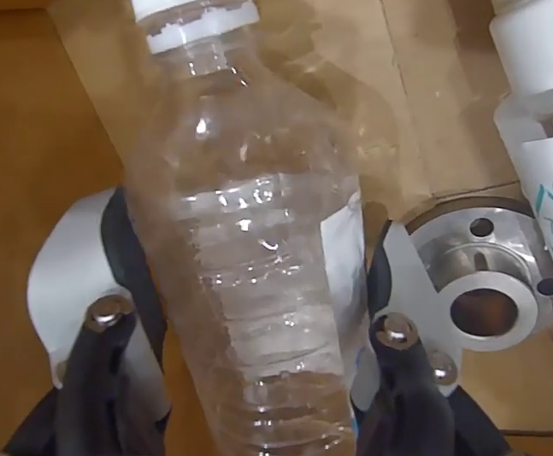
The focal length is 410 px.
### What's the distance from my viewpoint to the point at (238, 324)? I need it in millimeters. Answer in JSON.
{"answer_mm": 109}

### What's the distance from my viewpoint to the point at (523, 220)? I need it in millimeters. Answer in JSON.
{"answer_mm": 122}

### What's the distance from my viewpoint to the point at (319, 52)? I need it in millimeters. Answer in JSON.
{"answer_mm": 126}

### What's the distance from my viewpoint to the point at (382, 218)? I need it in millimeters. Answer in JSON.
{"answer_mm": 141}

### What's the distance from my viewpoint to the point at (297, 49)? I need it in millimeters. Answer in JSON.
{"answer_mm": 128}

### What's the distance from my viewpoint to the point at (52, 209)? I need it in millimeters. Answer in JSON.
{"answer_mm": 140}

